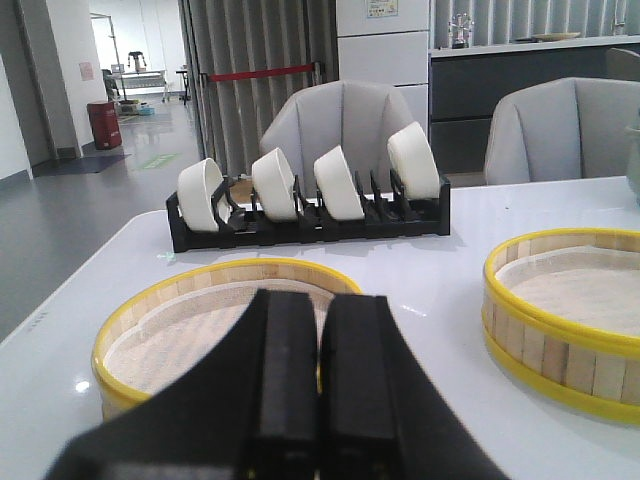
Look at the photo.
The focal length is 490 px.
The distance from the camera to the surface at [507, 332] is 402 millimetres.
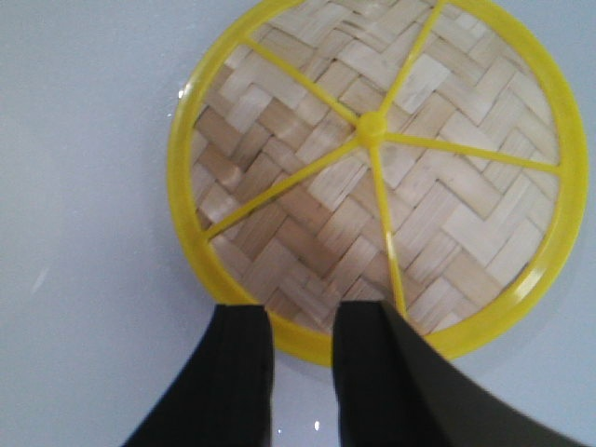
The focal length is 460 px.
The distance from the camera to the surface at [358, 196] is 223 millimetres.
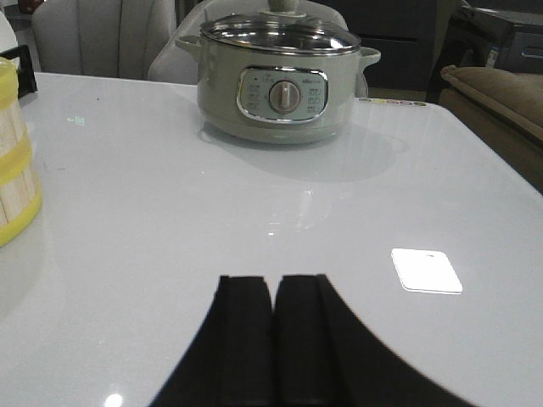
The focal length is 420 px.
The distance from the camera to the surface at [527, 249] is 446 millimetres.
